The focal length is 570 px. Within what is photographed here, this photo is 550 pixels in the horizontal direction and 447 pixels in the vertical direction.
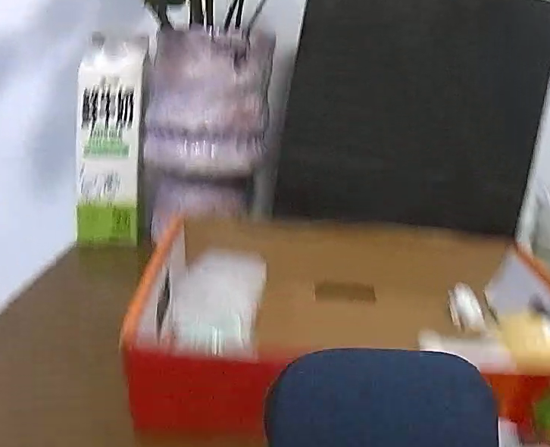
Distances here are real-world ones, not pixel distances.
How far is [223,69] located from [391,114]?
0.168 meters

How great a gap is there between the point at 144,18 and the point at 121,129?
0.526 ft

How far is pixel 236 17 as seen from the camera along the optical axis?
20.64 inches

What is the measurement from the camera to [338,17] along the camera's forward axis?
0.521m

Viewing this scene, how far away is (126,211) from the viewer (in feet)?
2.031

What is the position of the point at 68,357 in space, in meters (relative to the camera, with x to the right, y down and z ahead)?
(-0.163, 0.095, 0.410)

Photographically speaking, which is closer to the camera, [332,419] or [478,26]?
[332,419]

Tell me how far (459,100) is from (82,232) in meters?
0.426

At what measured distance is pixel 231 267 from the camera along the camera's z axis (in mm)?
486

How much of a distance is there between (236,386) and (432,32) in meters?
0.381

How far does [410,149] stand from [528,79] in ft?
0.447

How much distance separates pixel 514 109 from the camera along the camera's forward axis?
1.672 ft

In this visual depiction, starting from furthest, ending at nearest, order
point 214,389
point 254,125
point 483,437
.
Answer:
point 254,125 > point 214,389 > point 483,437

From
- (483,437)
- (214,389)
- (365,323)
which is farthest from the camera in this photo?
(365,323)

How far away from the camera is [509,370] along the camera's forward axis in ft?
1.030

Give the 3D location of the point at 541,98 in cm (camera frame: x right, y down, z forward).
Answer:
(24.9, -13.0, 49.8)

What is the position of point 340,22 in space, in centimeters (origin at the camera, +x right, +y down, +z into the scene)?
(5.5, -19.6, 52.2)

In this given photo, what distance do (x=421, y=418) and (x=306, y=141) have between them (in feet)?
1.478

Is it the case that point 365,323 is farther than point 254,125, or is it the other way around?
point 254,125

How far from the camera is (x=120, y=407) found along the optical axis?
358 millimetres

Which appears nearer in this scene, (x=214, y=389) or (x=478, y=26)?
(x=214, y=389)

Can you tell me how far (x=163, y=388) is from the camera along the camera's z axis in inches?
12.68

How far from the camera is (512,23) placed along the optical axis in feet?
1.607
